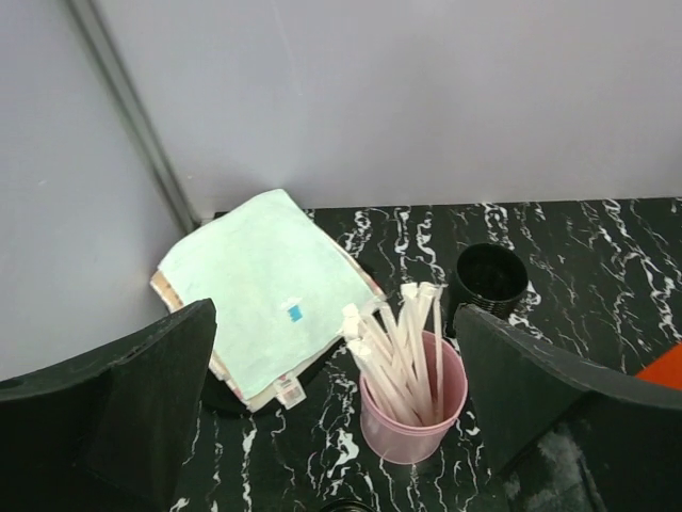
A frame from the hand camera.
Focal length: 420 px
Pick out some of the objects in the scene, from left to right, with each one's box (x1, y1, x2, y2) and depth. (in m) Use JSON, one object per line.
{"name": "light green cloth", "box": [159, 190, 374, 400], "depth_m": 0.614}
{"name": "white plastic stick", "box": [347, 339, 419, 426], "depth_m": 0.436}
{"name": "white plastic stick", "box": [348, 345, 399, 421], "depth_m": 0.429}
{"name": "pink plastic cup", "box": [360, 332, 468, 464], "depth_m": 0.434}
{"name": "white plastic stick", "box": [379, 303, 417, 393], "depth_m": 0.435}
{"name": "white plastic stick", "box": [397, 283, 418, 378], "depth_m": 0.392}
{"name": "white plastic stick", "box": [401, 284, 433, 425], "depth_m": 0.392}
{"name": "white plastic stick", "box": [418, 282, 438, 330], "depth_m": 0.401}
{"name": "black cup", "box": [448, 243, 529, 337], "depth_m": 0.563}

